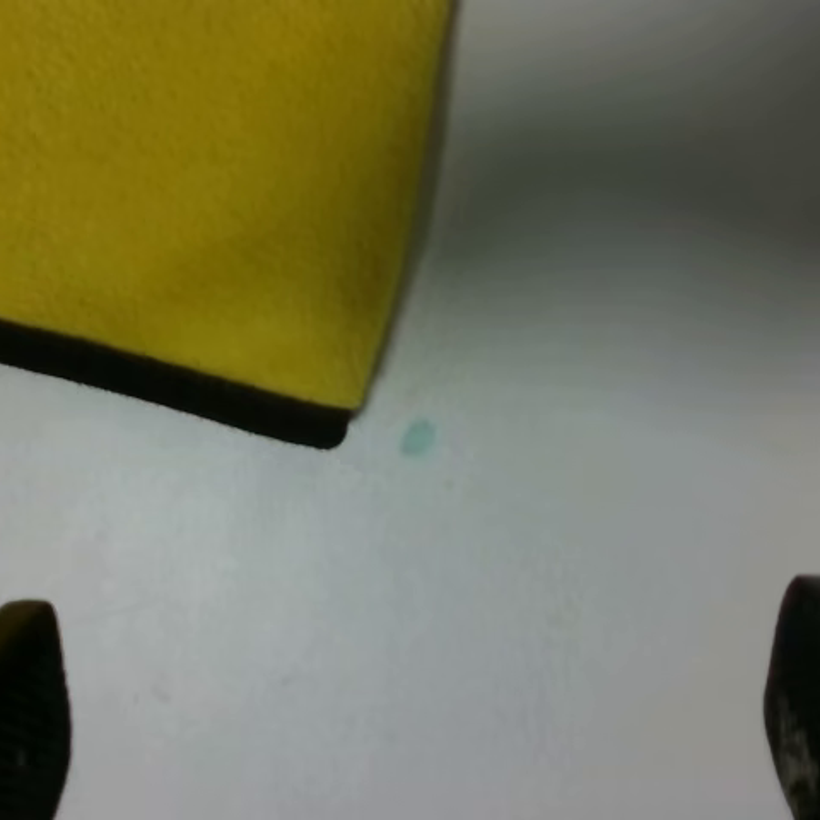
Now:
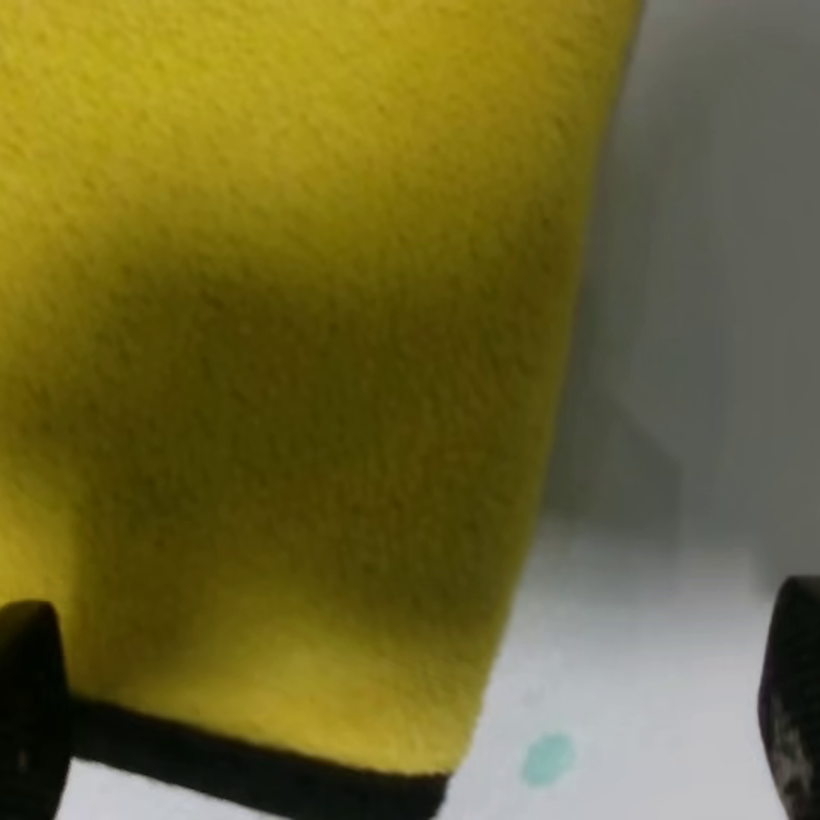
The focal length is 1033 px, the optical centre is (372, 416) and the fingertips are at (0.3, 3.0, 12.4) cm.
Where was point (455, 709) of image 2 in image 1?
[350, 364]
